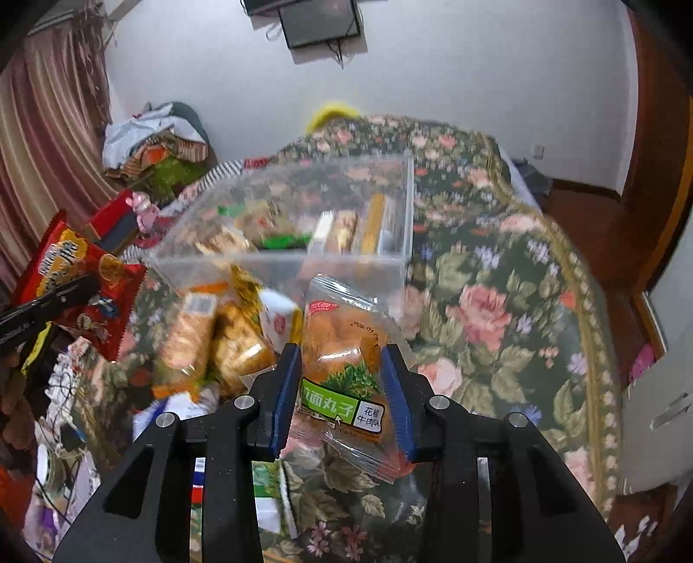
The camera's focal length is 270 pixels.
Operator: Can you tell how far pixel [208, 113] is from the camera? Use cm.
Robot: 134.1cm
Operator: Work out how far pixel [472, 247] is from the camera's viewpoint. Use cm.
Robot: 23.7cm
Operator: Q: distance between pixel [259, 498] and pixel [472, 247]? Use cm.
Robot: 27.0cm
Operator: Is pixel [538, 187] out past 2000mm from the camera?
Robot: nope
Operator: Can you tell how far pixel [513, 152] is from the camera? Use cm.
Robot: 124.7cm
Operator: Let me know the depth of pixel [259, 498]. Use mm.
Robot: 118mm
